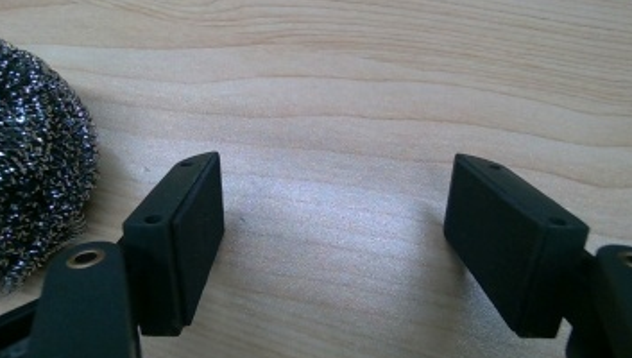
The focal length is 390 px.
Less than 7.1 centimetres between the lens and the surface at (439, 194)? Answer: no
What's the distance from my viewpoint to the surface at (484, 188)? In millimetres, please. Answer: roughly 79 millimetres
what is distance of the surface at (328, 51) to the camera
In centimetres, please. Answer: roughly 13.8 centimetres
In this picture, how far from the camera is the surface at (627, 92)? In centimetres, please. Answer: roughly 13.4 centimetres
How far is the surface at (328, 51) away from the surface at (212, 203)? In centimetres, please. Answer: roughly 7.9 centimetres
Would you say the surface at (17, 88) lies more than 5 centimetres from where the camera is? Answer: yes
